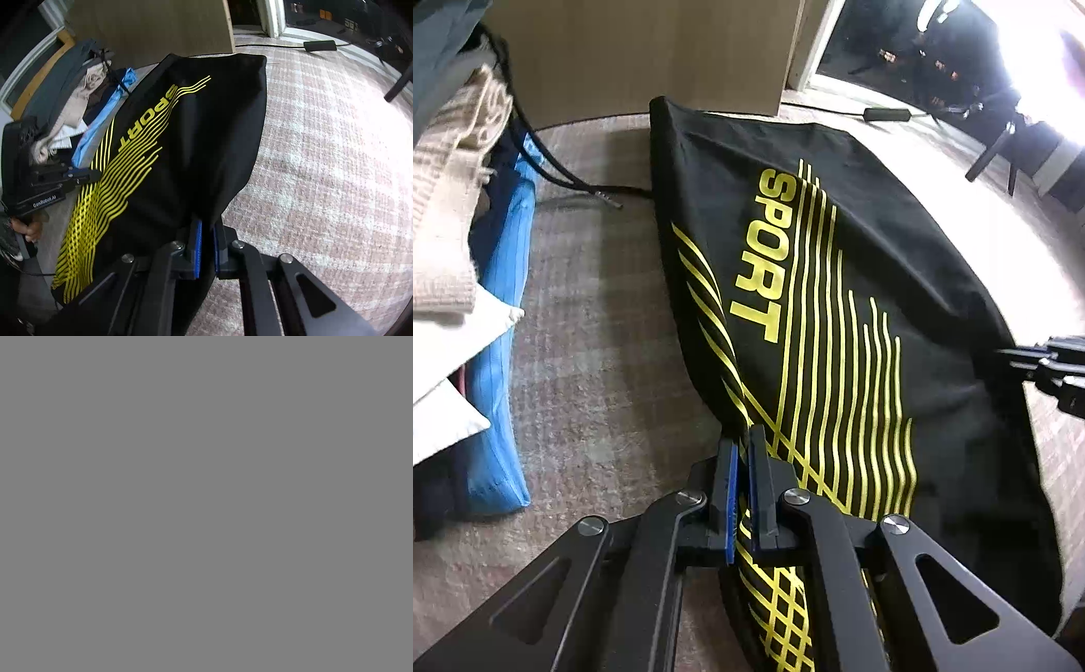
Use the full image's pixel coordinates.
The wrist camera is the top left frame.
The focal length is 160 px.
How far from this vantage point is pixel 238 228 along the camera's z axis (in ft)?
0.588

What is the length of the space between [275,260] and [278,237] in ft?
0.368

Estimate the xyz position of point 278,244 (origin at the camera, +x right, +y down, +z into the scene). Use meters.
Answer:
(0.085, 0.085, 0.160)

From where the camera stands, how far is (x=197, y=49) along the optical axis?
0.288 m

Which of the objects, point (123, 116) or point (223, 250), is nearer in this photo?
point (223, 250)

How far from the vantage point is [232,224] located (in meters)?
0.183

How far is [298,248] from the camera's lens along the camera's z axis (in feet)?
0.492

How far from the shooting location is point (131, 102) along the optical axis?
0.220 meters

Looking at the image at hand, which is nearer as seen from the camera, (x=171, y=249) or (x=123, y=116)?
(x=171, y=249)

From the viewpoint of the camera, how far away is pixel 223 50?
27.4 cm

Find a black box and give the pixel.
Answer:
(320, 45)

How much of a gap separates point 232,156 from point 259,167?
0.090 metres

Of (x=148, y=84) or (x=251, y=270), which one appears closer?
(x=251, y=270)

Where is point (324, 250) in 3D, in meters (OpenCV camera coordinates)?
(0.143, 0.094, 0.136)

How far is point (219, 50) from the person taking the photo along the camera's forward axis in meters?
0.277

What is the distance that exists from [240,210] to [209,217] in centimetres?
8.7

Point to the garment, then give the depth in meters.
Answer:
[196,129], 0.159 meters

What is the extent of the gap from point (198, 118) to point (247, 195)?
0.111m

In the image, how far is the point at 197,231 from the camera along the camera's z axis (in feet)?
0.305
